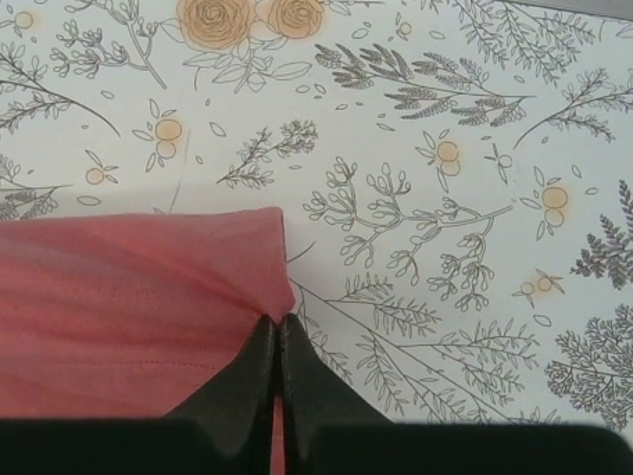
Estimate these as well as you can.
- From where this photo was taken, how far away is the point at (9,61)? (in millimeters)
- around 265 millimeters
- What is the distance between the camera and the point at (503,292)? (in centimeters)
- around 26.8 centimeters
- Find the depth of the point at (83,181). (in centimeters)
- around 25.9 centimeters
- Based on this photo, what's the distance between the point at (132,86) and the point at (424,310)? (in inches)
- around 7.1 inches
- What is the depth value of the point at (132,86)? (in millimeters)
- around 269 millimeters
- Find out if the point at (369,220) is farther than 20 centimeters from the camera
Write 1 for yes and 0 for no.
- 1
